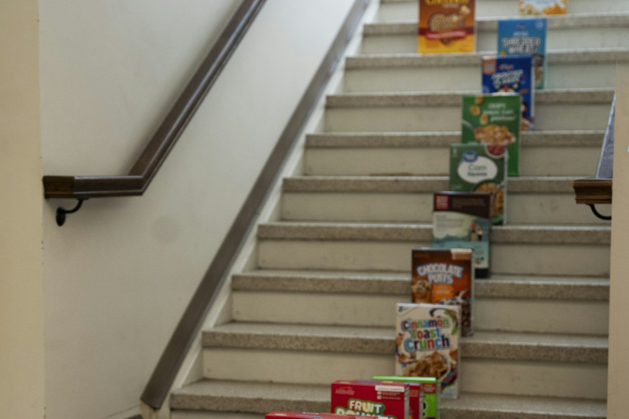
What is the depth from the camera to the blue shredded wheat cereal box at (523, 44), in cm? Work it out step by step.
Edges: (537, 17), (537, 89)
Actual span parallel to the image plane: about 34.5 cm
Span in pixels = 89 - 17 = 72 px
Focal length: about 1050 px
Distance = focal length * actual span / span in pixels = 1050 * 34.5 / 72 = 503.1 cm
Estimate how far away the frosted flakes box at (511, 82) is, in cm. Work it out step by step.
Edges: (522, 55), (523, 129)
Actual span parallel to the image plane: about 33.7 cm
Span in pixels = sqrt((523 - 522)^2 + (129 - 55)^2) = 74 px
Distance = focal length * actual span / span in pixels = 1050 * 33.7 / 74 = 478.2 cm
